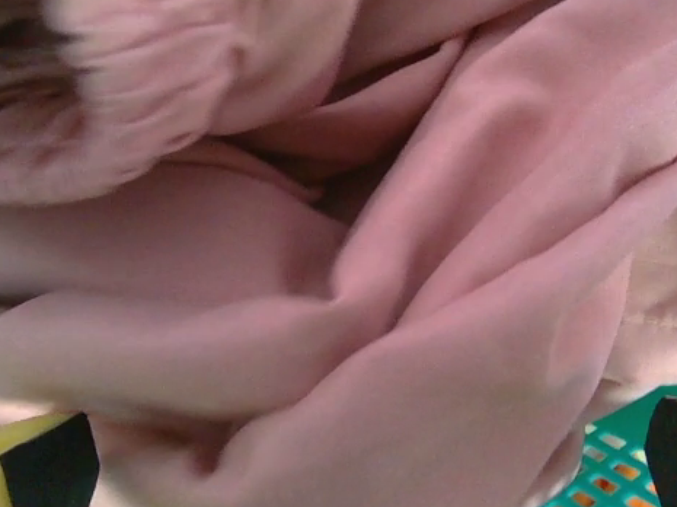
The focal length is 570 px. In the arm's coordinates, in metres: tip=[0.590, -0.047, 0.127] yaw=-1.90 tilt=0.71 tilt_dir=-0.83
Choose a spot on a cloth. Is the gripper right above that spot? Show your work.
Cloth: at (366, 268)
Going straight down, the gripper lands at: (373, 434)
Gap right in the picture ≈ -0.009 m
Gap up in the picture ≈ 0.026 m
Picture right, in the arm's axes = (cos(yaw), sin(yaw)) = (cos(-1.90), sin(-1.90)) = (-0.323, -0.946)
Picture up, in the arm's axes = (-sin(yaw), cos(yaw)) = (0.946, -0.323)
Move = gap right × picture right + gap up × picture up = -0.009 × (-0.323, -0.946) + 0.026 × (0.946, -0.323) = (0.028, 0.000) m
Goal = tip + move = (0.590, -0.047) + (0.028, 0.000) = (0.618, -0.047) m
Distance to move = √(0.028² + 0.000²) = 0.028 m
Lined up (within 0.02 m)? 0.028 ≥ 0.02, so no
